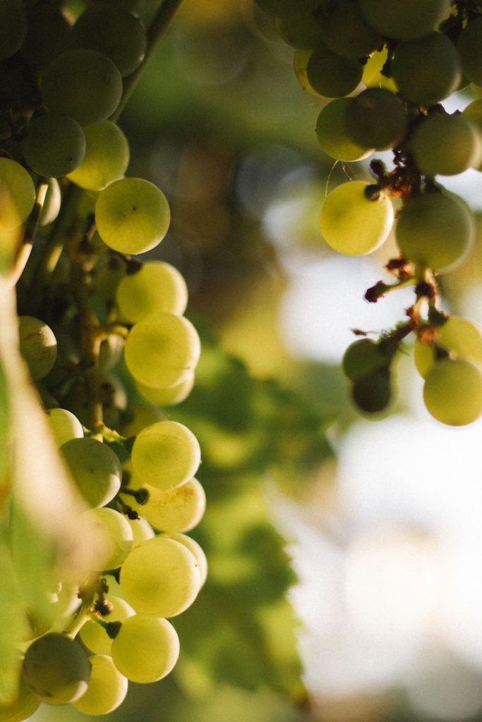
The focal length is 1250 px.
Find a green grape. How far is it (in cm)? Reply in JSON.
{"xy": [82, 85], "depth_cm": 23.1}
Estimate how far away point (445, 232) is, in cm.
20.6
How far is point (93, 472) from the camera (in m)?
0.224
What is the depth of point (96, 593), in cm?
23.6
